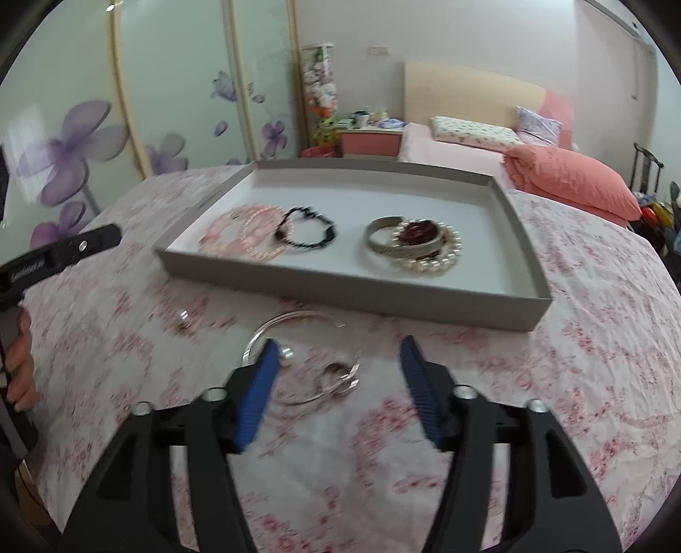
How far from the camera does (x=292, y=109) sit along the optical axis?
181.2 cm

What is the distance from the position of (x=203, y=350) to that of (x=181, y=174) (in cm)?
49.6

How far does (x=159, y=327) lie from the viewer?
0.575 feet

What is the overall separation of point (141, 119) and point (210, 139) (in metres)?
0.469

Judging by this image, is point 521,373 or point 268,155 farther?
point 268,155

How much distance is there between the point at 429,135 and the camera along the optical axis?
5.067 feet

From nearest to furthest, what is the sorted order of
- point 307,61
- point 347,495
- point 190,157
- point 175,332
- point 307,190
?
point 347,495, point 175,332, point 307,190, point 190,157, point 307,61

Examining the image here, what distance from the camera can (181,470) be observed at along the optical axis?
0.098 metres

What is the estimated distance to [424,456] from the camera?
0.105 meters

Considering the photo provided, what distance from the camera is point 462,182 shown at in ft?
0.929

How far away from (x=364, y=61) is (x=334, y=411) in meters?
2.311

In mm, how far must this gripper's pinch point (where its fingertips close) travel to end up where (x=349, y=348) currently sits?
31

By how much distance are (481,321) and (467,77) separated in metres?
2.162

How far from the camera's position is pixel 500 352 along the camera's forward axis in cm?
14.4

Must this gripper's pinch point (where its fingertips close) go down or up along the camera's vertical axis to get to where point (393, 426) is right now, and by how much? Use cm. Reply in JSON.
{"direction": "down", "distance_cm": 4.3}

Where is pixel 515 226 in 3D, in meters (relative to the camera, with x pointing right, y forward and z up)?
(0.162, 0.201, 0.046)

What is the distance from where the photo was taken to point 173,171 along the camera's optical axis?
95.5 cm

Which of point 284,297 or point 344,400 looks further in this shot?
point 284,297

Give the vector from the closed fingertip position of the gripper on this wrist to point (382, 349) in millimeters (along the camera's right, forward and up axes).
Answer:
(25, 27, -8)

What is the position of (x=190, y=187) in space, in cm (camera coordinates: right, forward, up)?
(-27.0, 39.8, 16.0)

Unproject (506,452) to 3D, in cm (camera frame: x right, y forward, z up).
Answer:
(9.0, 9.7, -9.6)

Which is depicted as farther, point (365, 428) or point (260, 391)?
point (365, 428)

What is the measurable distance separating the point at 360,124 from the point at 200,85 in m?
1.199

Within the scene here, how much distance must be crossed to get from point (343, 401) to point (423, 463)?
5.6 centimetres

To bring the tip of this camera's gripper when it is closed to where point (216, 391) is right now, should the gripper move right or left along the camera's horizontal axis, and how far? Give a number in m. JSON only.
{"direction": "left", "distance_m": 0.040}

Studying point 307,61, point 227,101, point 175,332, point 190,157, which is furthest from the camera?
point 307,61

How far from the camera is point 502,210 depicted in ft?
0.773
